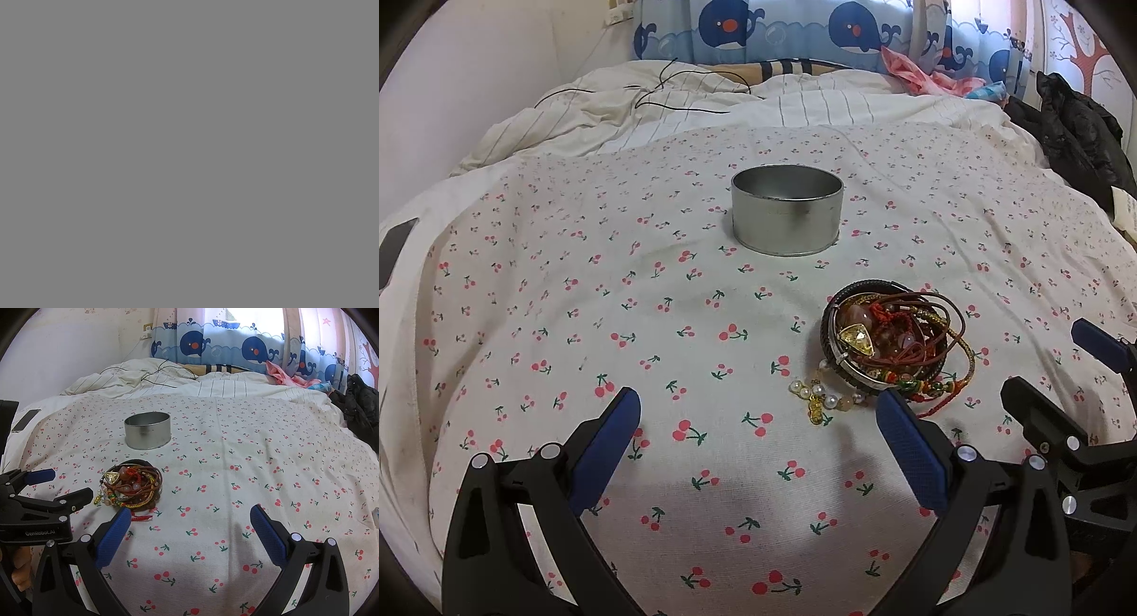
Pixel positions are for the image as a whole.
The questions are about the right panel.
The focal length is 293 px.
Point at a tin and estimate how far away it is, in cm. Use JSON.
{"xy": [786, 216], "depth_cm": 21.0}
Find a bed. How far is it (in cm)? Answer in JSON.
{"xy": [521, 332], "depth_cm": 19.5}
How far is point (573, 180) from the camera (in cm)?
41.1
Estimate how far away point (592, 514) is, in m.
0.10
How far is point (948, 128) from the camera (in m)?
0.49
